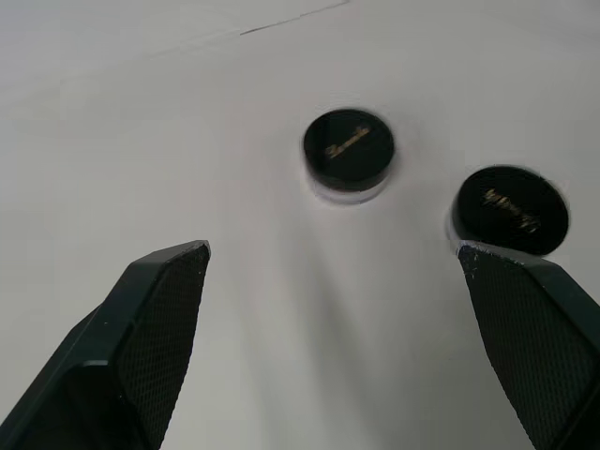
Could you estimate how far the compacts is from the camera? ~0.203 m
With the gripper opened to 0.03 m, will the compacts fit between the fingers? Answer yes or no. no
